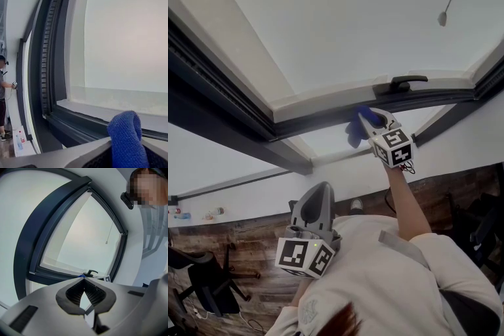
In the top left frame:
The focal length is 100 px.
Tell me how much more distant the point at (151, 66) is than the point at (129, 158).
Approximately 2.8 in
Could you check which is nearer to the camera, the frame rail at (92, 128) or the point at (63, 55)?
The frame rail at (92, 128)
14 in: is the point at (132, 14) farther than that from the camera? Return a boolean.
False
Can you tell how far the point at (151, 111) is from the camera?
Approximately 5.2 in
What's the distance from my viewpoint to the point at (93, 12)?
Approximately 10.1 in
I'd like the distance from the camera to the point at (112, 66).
Approximately 7.9 in
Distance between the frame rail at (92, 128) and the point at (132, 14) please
Approximately 8.8 in
